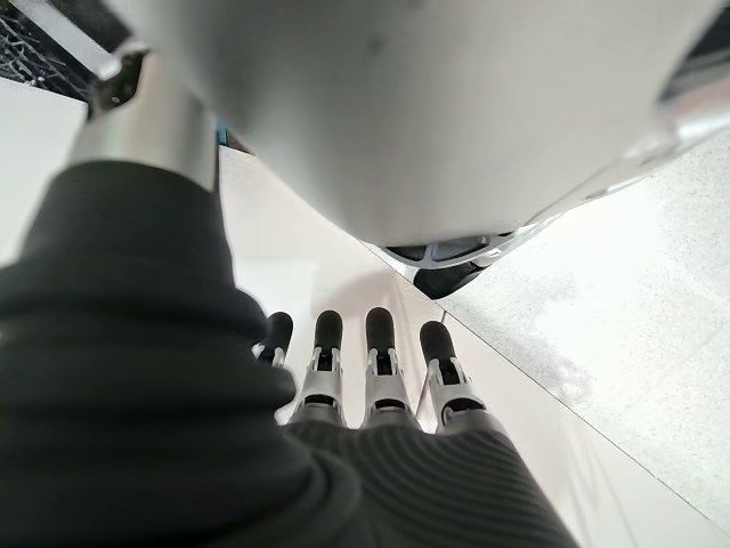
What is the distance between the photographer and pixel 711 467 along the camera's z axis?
50.3 cm

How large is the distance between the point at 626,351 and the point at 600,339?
0.113 ft

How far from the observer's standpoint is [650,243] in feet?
1.700

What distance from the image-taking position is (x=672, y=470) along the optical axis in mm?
518

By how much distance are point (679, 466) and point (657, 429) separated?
0.055 meters

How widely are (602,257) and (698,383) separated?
206 mm

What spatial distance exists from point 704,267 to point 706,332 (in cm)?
8.9

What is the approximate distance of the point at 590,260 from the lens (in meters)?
0.542

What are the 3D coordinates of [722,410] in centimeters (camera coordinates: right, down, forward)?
(51.9, 21.3, 49.8)

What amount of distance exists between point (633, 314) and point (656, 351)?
57 mm

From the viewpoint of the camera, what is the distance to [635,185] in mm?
521

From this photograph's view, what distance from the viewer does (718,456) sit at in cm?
50.1

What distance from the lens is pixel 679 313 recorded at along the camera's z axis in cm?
50.9

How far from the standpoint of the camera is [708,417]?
0.504 m

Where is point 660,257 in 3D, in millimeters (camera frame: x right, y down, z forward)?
(446, 5, 514)

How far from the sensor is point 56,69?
1.943 ft

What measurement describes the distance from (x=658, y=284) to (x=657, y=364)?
11.3cm

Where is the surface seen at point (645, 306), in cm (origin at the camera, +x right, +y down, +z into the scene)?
(43.1, 7.5, 52.3)
